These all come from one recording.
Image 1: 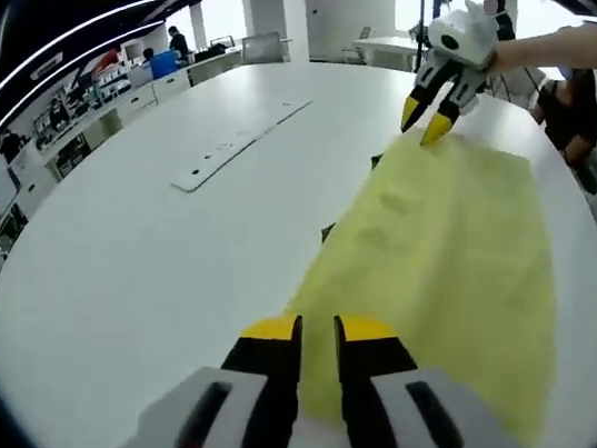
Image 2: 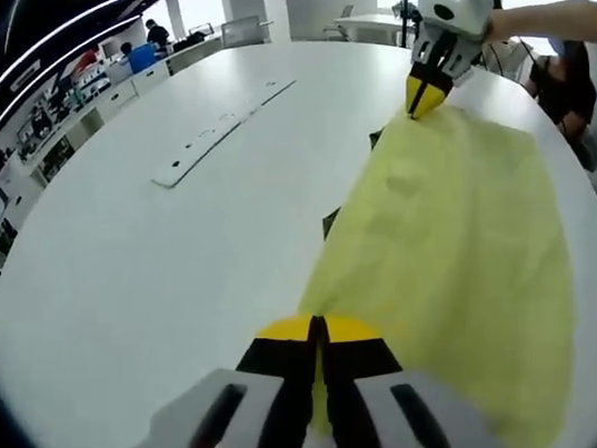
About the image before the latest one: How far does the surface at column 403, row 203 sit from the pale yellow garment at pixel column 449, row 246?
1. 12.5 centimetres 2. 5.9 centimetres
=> 2. 5.9 centimetres
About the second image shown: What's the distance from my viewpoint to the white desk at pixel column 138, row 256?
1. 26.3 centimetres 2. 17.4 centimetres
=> 2. 17.4 centimetres
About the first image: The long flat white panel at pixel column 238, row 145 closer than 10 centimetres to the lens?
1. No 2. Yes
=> 1. No
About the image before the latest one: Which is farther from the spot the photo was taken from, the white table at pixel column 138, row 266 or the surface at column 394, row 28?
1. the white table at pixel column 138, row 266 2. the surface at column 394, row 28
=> 2. the surface at column 394, row 28
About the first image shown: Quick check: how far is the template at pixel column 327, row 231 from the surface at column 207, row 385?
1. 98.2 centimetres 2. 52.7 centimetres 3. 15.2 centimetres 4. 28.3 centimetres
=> 3. 15.2 centimetres
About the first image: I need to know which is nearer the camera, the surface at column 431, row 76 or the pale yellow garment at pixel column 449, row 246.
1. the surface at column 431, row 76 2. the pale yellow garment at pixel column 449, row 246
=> 2. the pale yellow garment at pixel column 449, row 246
